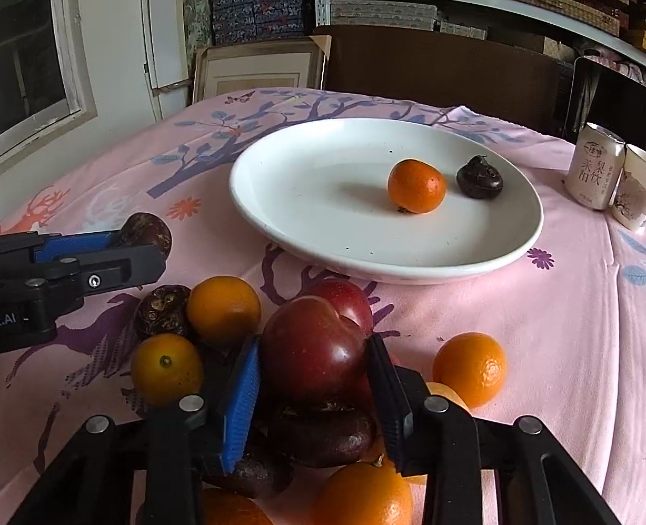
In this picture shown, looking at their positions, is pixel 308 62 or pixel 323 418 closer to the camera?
pixel 323 418

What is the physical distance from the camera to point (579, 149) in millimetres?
263

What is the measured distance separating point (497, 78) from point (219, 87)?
1108 millimetres

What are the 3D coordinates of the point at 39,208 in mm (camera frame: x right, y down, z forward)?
(-348, -66, 281)

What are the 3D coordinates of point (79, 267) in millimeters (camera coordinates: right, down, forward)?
(-93, 2, 99)

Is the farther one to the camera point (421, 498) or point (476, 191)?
point (476, 191)

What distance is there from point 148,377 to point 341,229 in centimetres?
16.1

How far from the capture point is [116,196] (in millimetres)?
297

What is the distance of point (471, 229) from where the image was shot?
235mm

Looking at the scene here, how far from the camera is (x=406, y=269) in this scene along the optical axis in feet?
0.520

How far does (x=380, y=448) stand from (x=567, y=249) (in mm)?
236

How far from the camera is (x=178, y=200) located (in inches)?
11.12

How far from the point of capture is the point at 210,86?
48.53 inches

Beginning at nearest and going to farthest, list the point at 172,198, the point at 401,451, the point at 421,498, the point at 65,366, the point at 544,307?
the point at 401,451 → the point at 421,498 → the point at 65,366 → the point at 544,307 → the point at 172,198

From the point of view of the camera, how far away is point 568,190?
0.298 m

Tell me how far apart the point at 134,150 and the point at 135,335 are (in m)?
0.332

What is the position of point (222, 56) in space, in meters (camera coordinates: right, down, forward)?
(-0.433, -0.900, 1.158)

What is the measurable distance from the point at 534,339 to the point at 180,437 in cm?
19.0

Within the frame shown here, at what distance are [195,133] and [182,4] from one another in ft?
4.063

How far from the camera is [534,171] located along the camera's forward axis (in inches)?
13.12

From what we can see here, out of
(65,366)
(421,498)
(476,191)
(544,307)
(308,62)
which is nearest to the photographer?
(421,498)

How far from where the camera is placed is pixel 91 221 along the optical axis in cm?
26.3

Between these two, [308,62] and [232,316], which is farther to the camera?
[308,62]
